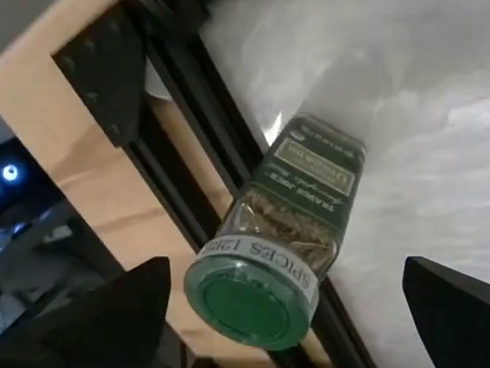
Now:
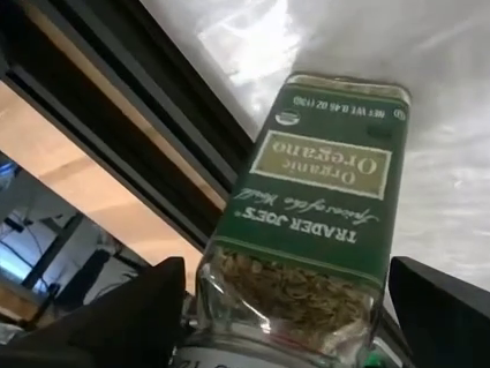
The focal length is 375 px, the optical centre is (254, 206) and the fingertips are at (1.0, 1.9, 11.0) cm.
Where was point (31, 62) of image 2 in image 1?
[148, 137]
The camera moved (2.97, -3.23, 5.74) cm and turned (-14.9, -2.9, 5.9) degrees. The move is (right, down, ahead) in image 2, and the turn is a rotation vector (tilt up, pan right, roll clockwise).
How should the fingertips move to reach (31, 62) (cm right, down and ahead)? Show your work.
Match in image 1: (148, 137)
Lens distortion: small
With the camera's turn undone = (148, 137) rotated by (14.9, 2.9, -5.9) degrees = (148, 42)
Parallax in x = 148 - 31 = 117 px
Pixels from centre = 148 - 254 = -106 px
Depth = (focal length · move right - pixels from centre · move ahead) / parallax = (375 · 2.97 - (-106) · 5.74) / 117 = (1113.75 - (-608.44)) / 117 = 1722.19 / 117 = 14.7 cm
Right of the camera ≈ -8.9 cm
Down from the camera ≈ -5.7 cm
From the fingertips = (right, down, depth) - fingertips = (-8.9, -5.7, 14.7) - (1.0, 1.9, 11.0) = (-9.9, -7.6, 3.7) cm
Would closing now pinch that exact spot? no
